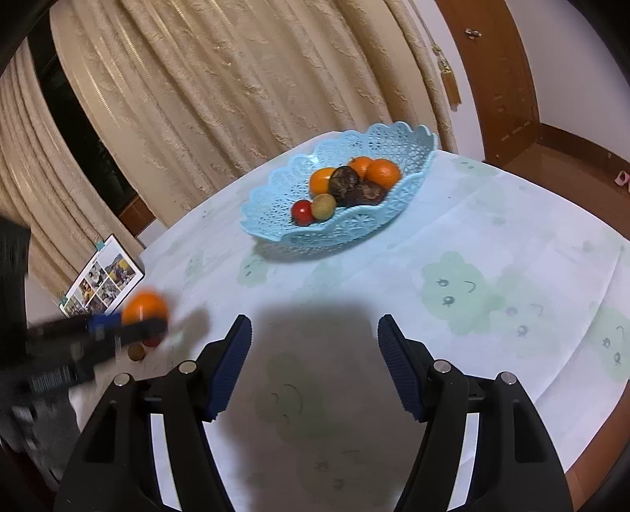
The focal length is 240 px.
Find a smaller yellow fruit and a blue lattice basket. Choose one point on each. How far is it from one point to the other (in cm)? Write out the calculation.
Smaller yellow fruit: at (322, 206), depth ≈ 26.2 cm
Blue lattice basket: at (397, 143), depth ≈ 26.6 cm
Difference across the image ≈ 12.9 cm
Depth difference = 26.6 − 26.2 = 0.4 cm
Straight-line distance = √(difference across the image² + depth difference²) = √(12.9² + 0.4²) = 12.9 cm
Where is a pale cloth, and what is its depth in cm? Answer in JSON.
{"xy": [493, 271], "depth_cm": 13.5}
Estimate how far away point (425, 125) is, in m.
0.811
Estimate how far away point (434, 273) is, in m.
0.161
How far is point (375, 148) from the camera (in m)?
0.296
